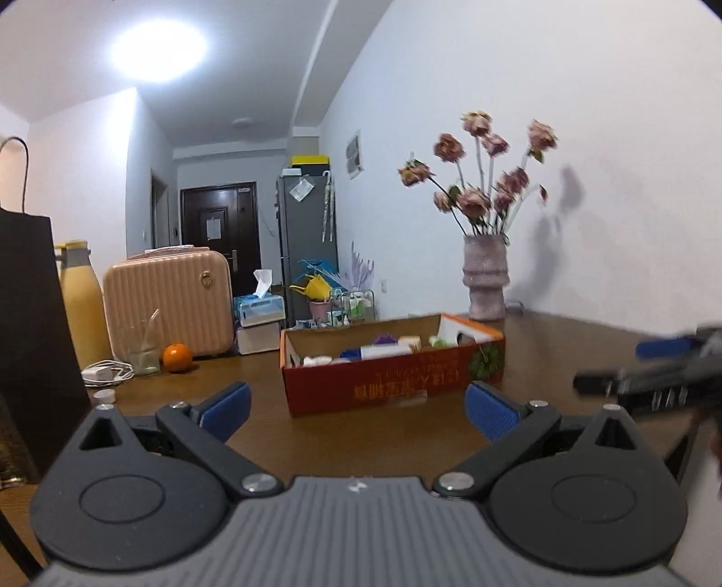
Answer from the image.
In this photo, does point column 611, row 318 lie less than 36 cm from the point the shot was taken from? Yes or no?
No
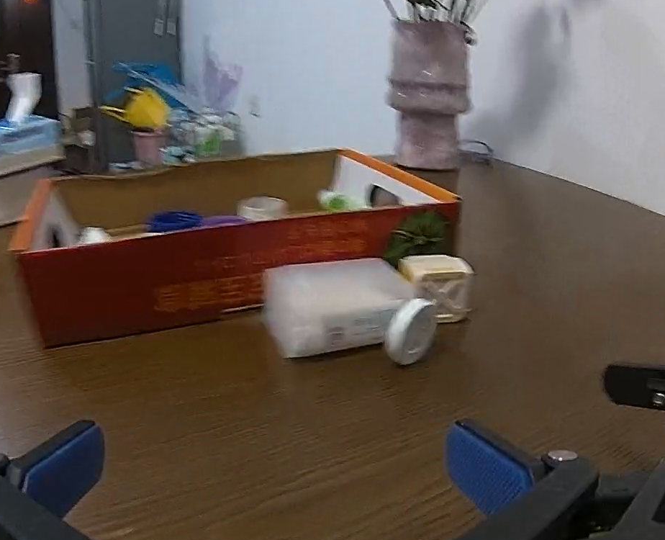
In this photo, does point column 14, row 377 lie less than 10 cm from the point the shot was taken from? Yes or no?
No
